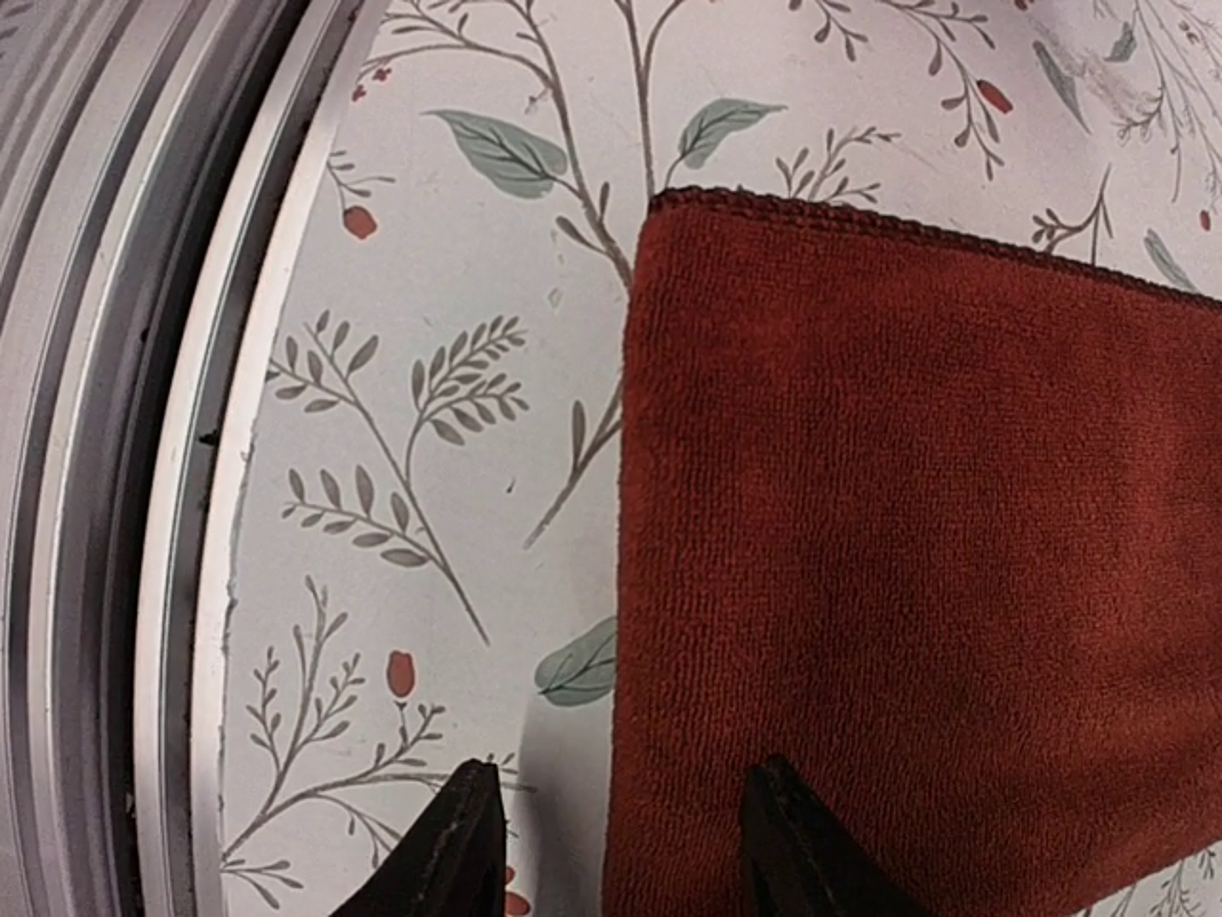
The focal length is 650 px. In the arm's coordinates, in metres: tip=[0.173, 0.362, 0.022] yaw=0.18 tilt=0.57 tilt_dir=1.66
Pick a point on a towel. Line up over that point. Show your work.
Towel: pixel (923, 478)
Spot straight below the gripper: (621, 778)
Gap right in the picture ≈ 0.054 m
Gap up in the picture ≈ 0.048 m
Picture right, in the arm's axes = (cos(yaw), sin(yaw)) = (cos(0.18), sin(0.18)) = (0.984, 0.179)
Picture up, in the arm's axes = (-sin(yaw), cos(yaw)) = (-0.179, 0.984)
Move = gap right × picture right + gap up × picture up = 0.054 × (0.984, 0.179) + 0.048 × (-0.179, 0.984) = (0.045, 0.057) m
Goal = tip + move = (0.173, 0.362) + (0.045, 0.057) = (0.218, 0.419) m
Length of the move = √(0.045² + 0.057²) = 0.073 m
Lined up already (within 0.02 m)? 0.073 ≥ 0.02, so no
